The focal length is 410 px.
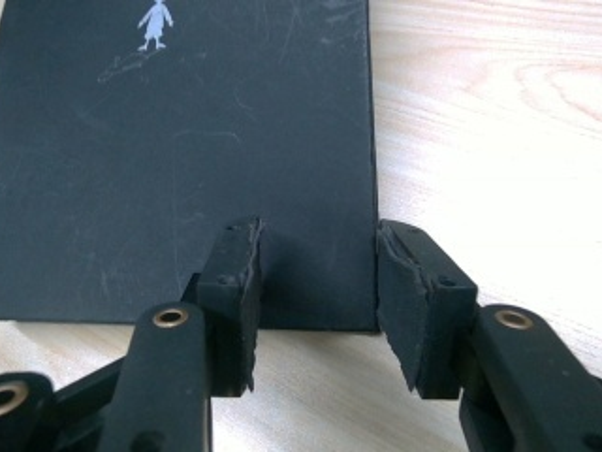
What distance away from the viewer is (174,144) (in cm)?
15.0

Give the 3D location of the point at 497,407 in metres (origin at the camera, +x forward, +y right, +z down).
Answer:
(0.066, 0.031, 0.029)

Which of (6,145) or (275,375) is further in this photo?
(6,145)

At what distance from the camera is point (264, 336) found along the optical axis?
0.464 ft

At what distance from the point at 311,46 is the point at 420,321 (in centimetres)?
12.4

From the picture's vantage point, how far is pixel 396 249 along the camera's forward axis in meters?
0.090

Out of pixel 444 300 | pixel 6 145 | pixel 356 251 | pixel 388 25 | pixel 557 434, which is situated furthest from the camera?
pixel 388 25

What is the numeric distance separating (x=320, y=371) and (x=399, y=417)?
0.027m

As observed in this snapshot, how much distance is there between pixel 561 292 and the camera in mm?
134

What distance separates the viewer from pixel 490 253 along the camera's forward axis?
5.66 inches

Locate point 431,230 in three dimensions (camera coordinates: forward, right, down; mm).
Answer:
(151, 48, 2)

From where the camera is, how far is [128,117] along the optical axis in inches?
6.25

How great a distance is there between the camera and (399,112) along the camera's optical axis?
180 millimetres

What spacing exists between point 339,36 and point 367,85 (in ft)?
0.093

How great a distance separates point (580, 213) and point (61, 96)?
0.203 metres

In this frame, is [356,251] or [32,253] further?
[32,253]

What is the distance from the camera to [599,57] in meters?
0.176

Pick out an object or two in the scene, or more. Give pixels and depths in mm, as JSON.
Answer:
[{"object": "black book", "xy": [168, 142], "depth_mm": 151}]
